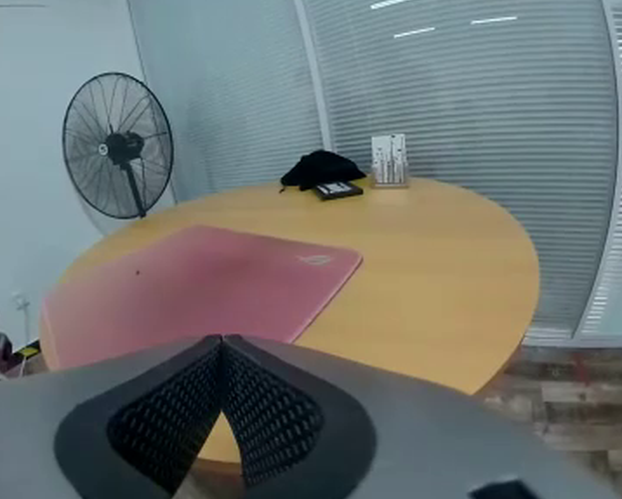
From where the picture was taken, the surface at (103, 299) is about 0.325 meters away.
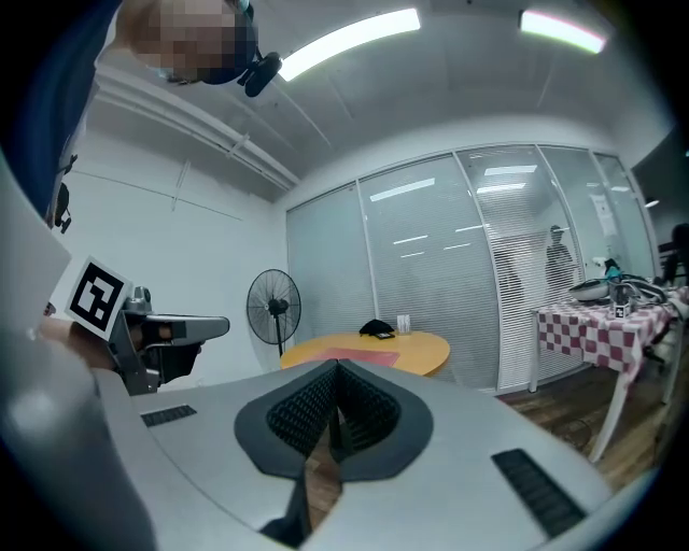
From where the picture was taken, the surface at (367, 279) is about 1.567 meters away.
